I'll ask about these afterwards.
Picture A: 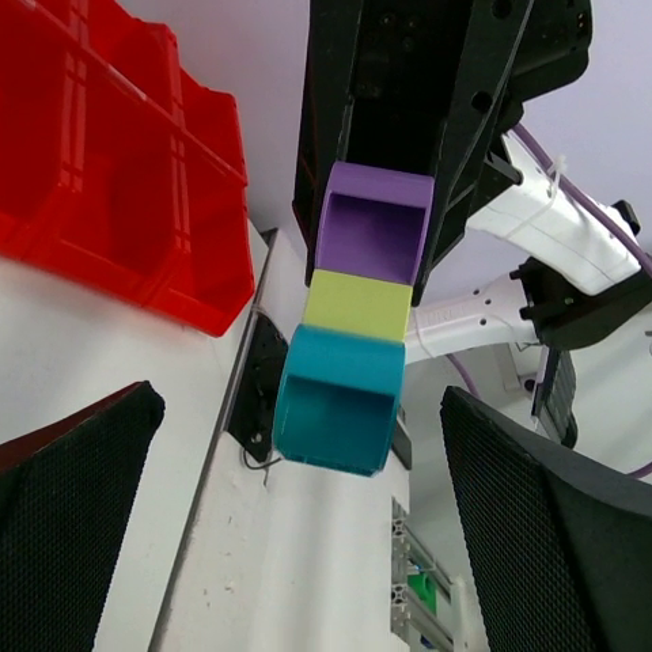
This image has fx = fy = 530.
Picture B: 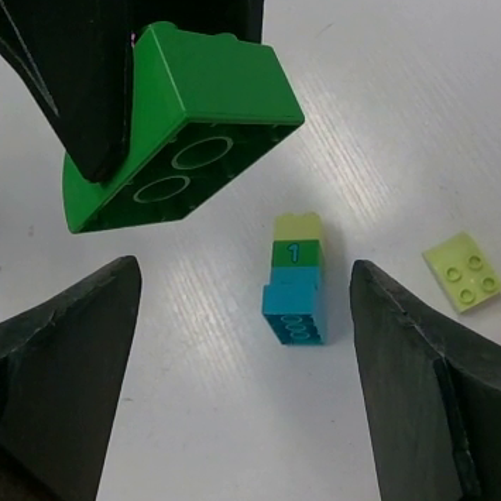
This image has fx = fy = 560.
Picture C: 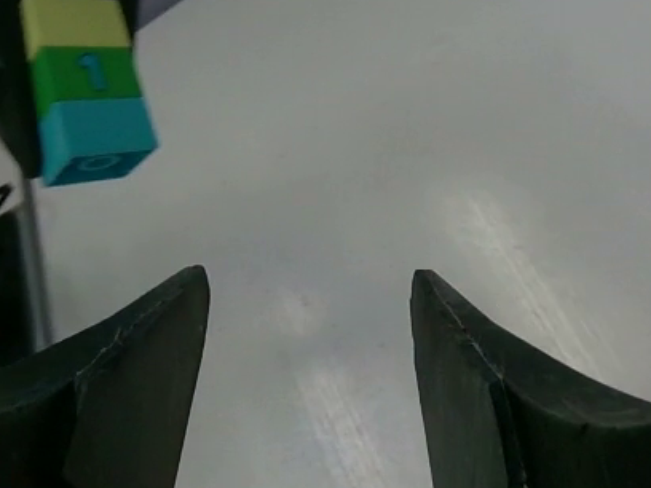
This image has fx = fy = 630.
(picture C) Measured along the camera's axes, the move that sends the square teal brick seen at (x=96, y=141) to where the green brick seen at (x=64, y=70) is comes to 0.4 inches left, 0.9 inches up and 0.0 inches back.
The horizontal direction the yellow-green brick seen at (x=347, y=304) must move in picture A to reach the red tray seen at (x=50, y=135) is left.
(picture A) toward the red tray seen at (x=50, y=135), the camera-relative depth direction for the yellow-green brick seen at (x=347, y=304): farther
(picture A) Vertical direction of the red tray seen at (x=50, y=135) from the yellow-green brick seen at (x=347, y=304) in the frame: up
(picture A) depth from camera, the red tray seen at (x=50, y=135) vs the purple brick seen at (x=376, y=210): farther
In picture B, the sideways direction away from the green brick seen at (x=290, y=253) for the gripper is left.
